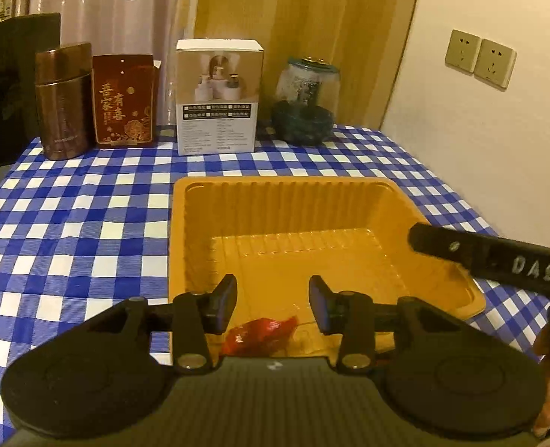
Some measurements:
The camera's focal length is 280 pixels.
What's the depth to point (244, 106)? 0.418 meters
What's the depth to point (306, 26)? 0.469 meters
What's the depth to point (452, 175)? 0.510 meters
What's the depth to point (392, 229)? 0.328 meters
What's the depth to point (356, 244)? 0.340 meters
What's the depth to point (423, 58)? 0.513 meters
